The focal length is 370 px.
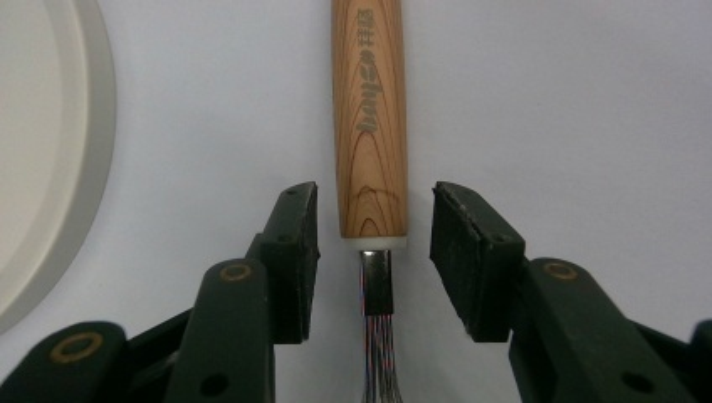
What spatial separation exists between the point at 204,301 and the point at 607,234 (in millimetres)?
125

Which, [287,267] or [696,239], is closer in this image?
[287,267]

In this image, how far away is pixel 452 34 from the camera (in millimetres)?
126

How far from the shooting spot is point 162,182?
13.8 cm

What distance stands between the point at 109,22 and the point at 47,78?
0.101 feet

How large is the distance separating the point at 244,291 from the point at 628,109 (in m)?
0.132

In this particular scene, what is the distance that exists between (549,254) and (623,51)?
0.072 metres

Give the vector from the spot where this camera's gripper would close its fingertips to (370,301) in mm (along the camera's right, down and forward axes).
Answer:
(-4, 25, 2)

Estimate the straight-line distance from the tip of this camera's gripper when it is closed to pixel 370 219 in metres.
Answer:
0.005

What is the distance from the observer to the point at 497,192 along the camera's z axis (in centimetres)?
12.5

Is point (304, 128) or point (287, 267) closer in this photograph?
point (287, 267)

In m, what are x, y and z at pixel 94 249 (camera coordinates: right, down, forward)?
(-0.102, 0.019, 0.141)

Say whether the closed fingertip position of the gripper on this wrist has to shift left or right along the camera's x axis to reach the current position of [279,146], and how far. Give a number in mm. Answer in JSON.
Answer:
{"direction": "left", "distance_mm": 36}

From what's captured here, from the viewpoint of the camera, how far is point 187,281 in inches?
5.40

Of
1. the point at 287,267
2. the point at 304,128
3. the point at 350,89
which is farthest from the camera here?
the point at 304,128

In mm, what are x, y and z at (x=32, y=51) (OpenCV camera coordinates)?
(-118, -55, 133)

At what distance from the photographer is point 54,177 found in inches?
5.21

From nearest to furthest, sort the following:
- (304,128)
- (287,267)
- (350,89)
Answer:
1. (287,267)
2. (350,89)
3. (304,128)

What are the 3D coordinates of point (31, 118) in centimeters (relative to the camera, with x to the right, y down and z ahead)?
(-11.9, -3.0, 13.3)

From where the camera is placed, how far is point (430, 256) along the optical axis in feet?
0.382

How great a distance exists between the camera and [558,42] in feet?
0.401

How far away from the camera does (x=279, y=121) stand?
5.23 inches

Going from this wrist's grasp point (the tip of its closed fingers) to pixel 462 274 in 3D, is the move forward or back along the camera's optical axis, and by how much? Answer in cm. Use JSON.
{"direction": "back", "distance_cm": 3.3}

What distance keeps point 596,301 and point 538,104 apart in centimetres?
8.3

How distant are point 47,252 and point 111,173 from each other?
0.036 m

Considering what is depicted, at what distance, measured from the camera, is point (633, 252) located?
4.73 inches

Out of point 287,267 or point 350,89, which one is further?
point 350,89
